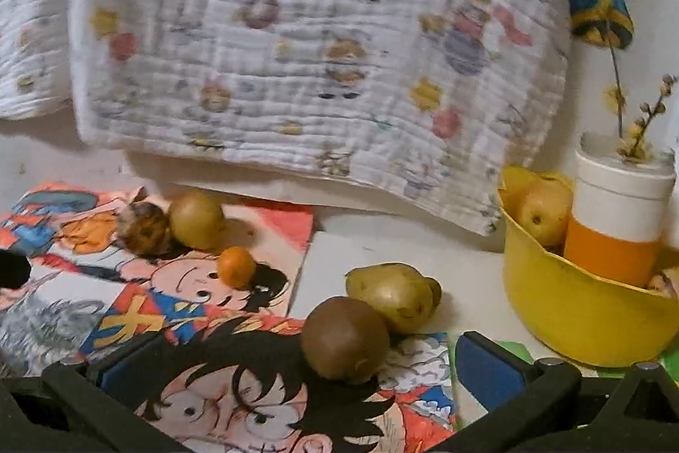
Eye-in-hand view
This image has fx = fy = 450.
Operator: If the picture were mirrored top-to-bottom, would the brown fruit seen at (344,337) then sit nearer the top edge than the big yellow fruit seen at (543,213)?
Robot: Yes.
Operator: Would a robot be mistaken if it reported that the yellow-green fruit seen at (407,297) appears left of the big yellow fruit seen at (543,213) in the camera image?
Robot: No.
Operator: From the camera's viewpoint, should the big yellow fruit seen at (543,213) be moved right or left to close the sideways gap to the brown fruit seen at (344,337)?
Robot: Left.
